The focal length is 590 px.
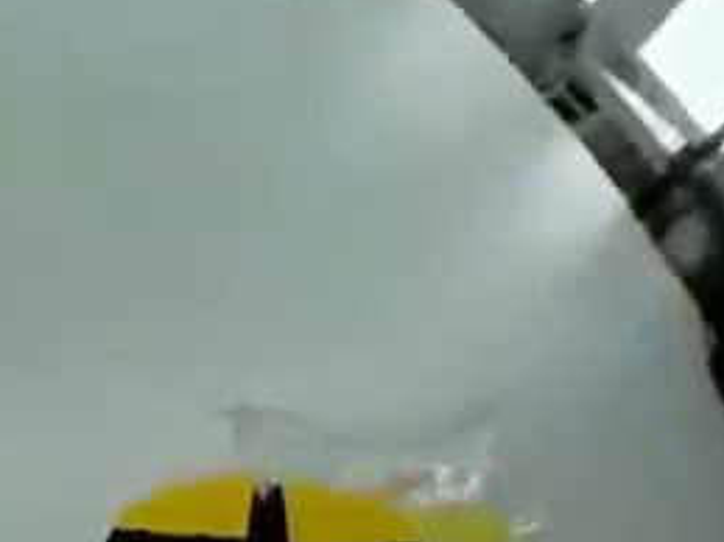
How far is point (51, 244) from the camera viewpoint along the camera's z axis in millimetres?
167

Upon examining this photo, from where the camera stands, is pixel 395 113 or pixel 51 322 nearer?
pixel 51 322

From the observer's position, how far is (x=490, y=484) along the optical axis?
23.1 centimetres

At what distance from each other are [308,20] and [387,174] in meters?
0.169

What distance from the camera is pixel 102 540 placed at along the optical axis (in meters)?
0.126

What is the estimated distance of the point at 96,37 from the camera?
24.6cm

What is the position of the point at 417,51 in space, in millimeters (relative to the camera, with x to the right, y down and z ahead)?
(59, -210, 548)

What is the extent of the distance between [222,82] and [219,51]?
3.3 centimetres

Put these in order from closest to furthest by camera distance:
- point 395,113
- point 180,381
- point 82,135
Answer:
point 180,381, point 82,135, point 395,113

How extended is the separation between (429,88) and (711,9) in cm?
463.0

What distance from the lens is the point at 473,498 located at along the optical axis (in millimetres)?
219

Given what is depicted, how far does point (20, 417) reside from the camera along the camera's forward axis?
13.1cm

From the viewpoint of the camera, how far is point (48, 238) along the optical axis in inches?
6.63

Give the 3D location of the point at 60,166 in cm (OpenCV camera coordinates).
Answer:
(-10.6, -3.6, 18.8)

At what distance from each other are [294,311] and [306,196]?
7.1 cm

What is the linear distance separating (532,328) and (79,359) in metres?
0.256

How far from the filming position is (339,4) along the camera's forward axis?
503 mm

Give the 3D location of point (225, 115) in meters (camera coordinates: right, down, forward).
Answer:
(-0.065, -0.074, 0.272)

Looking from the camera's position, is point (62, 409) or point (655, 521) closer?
point (62, 409)

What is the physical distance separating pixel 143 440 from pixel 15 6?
20.8 centimetres

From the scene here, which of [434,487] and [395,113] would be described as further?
[395,113]

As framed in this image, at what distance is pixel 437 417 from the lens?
0.237m

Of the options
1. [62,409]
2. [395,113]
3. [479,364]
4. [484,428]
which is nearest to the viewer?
[62,409]
